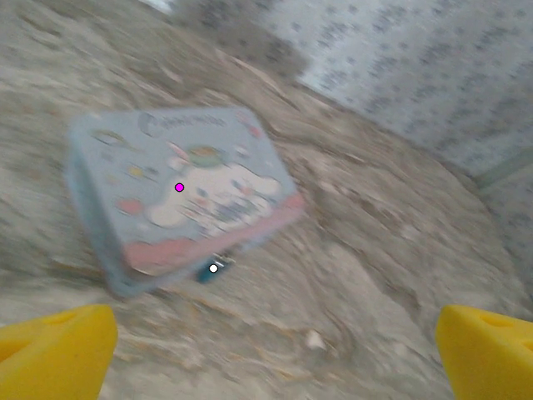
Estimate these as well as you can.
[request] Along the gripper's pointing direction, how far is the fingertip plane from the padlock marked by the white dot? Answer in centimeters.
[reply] 15.9cm or so.
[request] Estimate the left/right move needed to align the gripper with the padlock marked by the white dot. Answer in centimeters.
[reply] It's 5.2cm left.
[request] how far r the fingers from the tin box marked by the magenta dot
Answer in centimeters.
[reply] I estimate 17.5cm.
